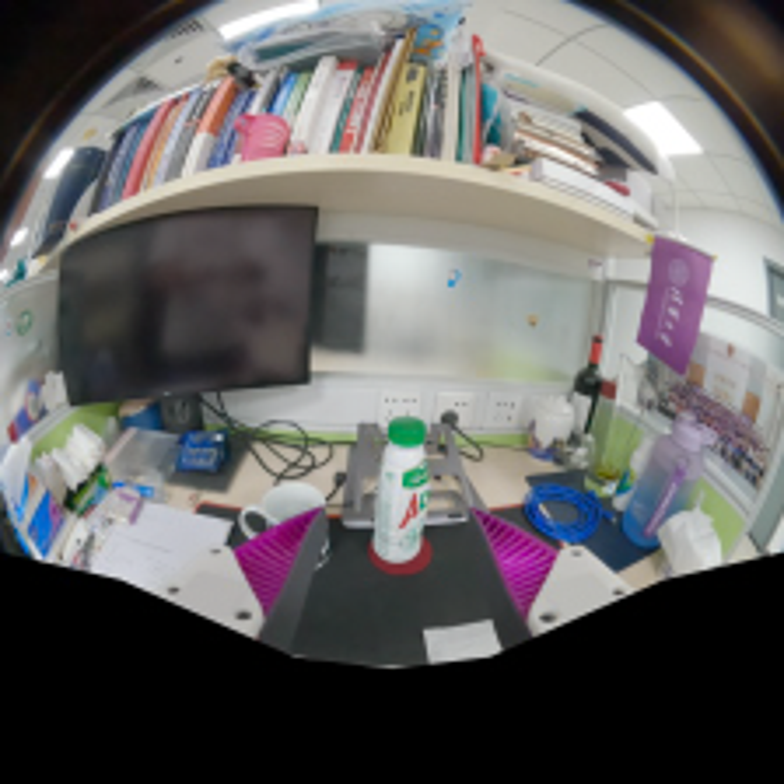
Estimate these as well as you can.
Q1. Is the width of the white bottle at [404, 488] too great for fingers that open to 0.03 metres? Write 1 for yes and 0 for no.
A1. 1

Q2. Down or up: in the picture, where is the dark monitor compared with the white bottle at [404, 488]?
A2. up

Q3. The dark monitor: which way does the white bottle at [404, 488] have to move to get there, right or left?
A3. left

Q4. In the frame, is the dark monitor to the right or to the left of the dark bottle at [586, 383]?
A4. left

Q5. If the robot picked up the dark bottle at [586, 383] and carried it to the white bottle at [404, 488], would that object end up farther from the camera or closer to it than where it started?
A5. closer

